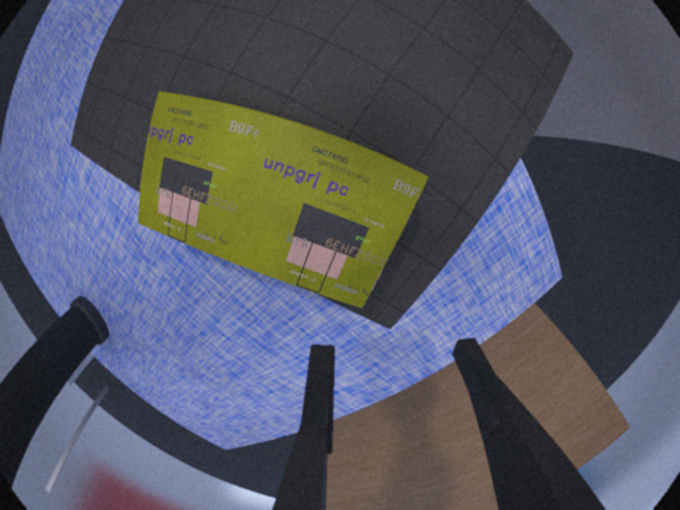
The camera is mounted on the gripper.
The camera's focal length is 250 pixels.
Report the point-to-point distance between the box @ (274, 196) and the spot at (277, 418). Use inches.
Just about 14.1 inches.
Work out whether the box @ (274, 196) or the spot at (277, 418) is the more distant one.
It would be the spot at (277, 418).
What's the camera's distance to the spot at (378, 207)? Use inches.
Looks like 5.6 inches.
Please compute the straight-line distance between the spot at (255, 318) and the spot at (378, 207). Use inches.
My estimate is 6.9 inches.
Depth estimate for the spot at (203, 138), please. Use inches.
The spot at (203, 138) sits about 4.9 inches away.
